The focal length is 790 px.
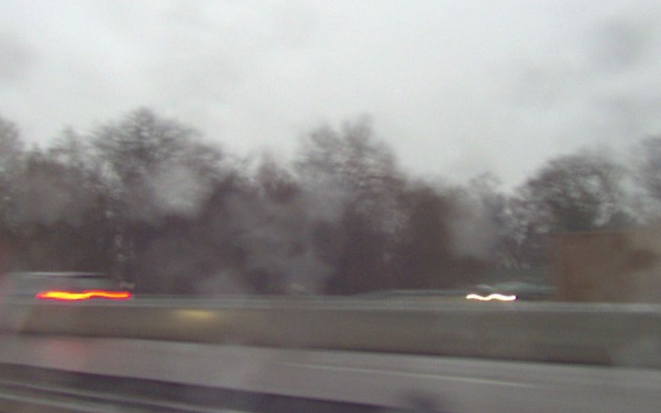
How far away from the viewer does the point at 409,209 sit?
48107 mm

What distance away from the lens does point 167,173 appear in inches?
1982

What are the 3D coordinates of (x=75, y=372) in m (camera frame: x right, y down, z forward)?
(-3.67, 2.32, 11.00)

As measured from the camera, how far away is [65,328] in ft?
56.7

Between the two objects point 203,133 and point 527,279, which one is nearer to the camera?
point 527,279

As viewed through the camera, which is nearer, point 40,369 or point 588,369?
point 588,369

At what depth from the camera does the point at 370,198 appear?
57.9 metres

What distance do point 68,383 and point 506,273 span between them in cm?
829

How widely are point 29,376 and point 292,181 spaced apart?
42.8m

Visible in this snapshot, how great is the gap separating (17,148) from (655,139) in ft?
186

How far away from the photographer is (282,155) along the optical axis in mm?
53253

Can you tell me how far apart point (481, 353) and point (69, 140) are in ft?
163

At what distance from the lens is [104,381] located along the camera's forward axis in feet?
32.6

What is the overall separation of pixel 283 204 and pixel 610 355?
51.8 metres

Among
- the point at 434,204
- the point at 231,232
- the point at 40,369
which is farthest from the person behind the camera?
the point at 434,204

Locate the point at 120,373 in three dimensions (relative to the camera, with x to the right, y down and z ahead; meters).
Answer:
(-2.98, 2.30, 10.87)

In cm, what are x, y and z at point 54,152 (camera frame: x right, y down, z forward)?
(-1706, -323, 4795)

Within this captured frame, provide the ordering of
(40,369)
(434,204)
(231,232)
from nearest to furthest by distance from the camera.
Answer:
(40,369) < (231,232) < (434,204)

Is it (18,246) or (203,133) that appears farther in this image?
(203,133)

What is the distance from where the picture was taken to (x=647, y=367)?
2.41m

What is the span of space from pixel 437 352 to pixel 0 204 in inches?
2116

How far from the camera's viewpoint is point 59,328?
1712 centimetres

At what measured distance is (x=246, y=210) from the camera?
48860 millimetres
